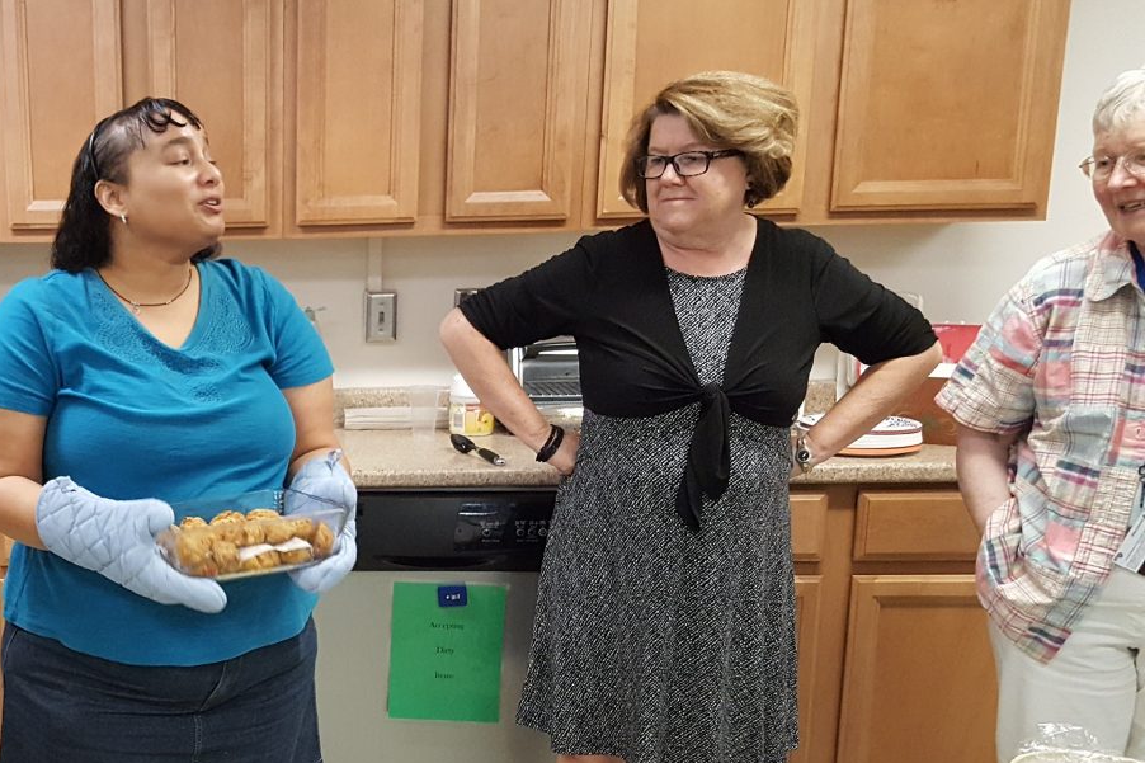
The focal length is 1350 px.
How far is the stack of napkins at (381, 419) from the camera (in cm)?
289.8
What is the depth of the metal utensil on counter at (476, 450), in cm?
263.5
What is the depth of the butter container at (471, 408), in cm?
279.9
